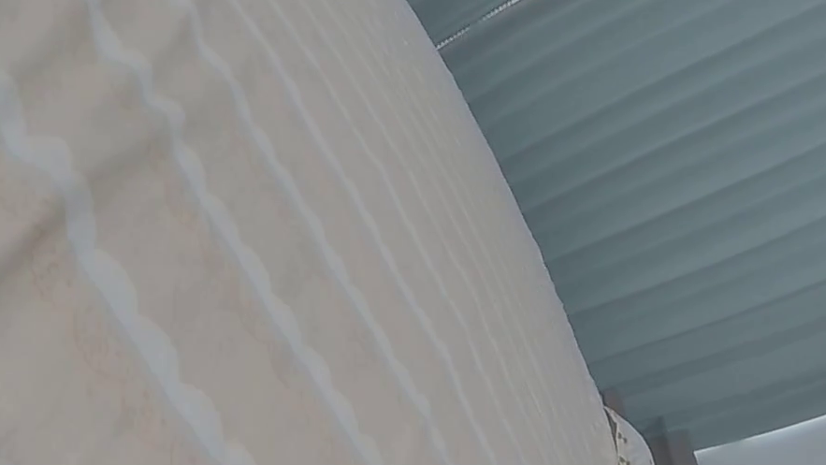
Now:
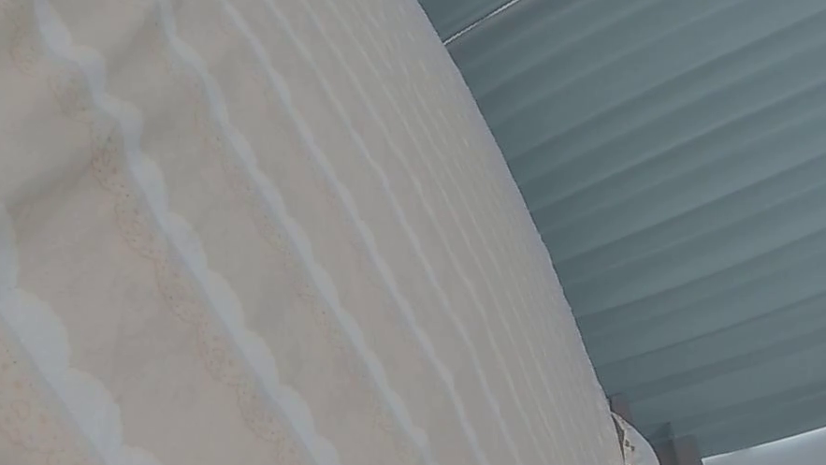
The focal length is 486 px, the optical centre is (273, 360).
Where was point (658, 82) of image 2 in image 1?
[645, 84]
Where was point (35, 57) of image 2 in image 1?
[95, 58]
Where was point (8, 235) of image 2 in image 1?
[86, 204]
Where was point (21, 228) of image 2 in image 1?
[95, 200]
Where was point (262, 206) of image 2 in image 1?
[282, 193]
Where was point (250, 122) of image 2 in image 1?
[269, 120]
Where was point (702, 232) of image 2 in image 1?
[689, 229]
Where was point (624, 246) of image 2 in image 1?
[613, 244]
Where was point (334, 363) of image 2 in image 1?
[347, 330]
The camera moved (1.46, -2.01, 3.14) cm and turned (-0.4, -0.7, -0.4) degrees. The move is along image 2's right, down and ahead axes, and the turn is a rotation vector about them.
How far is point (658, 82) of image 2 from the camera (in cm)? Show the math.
Match in image 1: (645, 84)
Lens distortion: too large to triangulate
Estimated depth: about 103.0 cm
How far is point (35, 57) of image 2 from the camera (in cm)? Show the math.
Match in image 1: (95, 58)
Lens distortion: too large to triangulate
Estimated depth: about 15.4 cm
